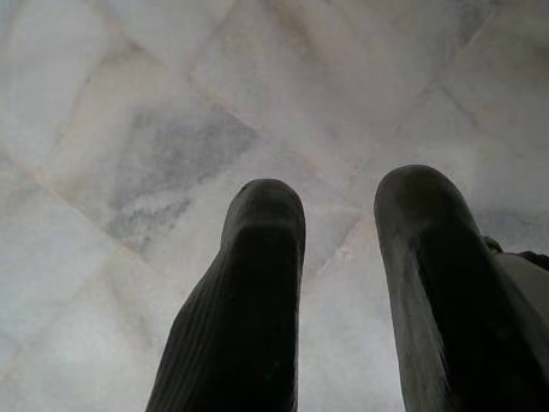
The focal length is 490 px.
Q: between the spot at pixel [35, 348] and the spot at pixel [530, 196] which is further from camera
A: spot at pixel [35, 348]
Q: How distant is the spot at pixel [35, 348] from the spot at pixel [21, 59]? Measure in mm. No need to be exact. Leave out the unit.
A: 435
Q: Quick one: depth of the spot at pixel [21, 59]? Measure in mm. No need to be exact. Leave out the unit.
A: 727
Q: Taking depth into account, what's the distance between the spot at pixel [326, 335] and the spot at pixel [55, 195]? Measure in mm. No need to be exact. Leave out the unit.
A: 443
